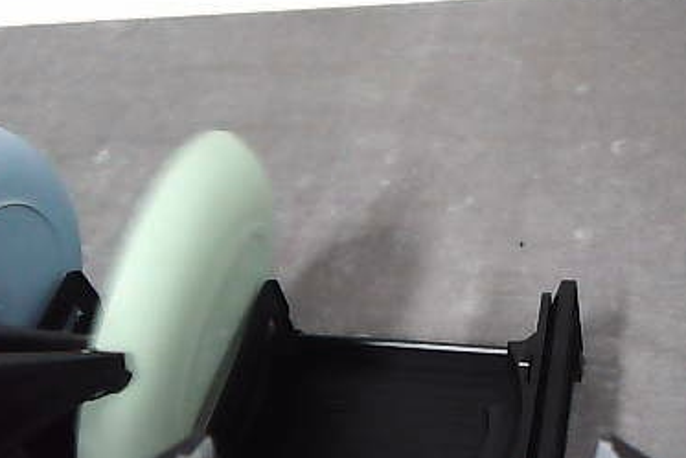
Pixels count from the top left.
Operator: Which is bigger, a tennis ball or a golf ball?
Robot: A tennis ball is bigger than a golf ball.
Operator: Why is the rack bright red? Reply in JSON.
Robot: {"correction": "The rack is not red; it is black."}
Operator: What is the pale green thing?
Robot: A plate, seen at an angle
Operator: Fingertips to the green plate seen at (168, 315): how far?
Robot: Approx. 0.22 m
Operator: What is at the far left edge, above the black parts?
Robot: It is a blue, rounded object that looks like a plate.
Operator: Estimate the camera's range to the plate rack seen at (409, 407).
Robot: Approx. 0.48 m
